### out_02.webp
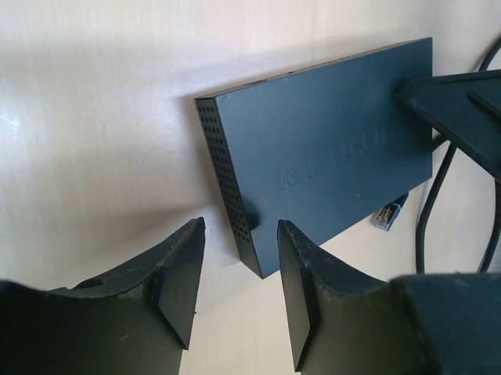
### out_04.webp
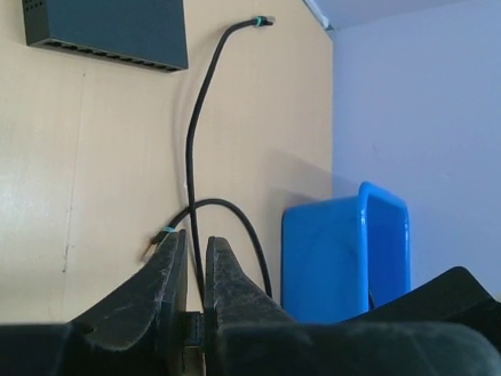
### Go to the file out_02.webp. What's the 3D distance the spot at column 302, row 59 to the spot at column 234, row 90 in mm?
Roughly 64 millimetres in a straight line.

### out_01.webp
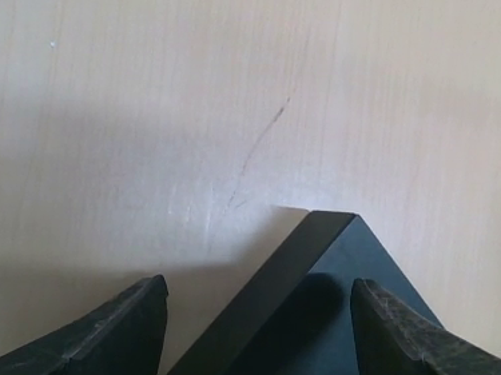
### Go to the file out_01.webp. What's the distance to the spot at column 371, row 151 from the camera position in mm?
I'd say 187 millimetres.

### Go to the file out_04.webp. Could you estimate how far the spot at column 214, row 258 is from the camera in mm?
Somewhere near 118 millimetres.

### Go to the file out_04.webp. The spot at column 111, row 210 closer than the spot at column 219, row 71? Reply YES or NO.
YES

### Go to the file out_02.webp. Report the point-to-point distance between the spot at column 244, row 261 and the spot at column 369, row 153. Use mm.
Straight line: 102 millimetres.

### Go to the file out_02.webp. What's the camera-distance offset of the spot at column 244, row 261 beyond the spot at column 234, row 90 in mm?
Close to 45 millimetres.

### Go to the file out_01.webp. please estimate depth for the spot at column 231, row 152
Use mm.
About 164 millimetres.

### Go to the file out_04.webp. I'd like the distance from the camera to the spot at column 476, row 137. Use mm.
Looks like 784 millimetres.

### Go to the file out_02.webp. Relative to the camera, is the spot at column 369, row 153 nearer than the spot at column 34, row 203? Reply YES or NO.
NO

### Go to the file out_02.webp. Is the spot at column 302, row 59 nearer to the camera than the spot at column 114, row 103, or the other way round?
Going with the spot at column 114, row 103.

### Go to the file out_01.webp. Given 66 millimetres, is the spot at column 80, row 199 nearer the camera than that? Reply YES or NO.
NO

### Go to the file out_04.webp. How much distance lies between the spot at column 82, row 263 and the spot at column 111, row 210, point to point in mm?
Roughly 51 millimetres.

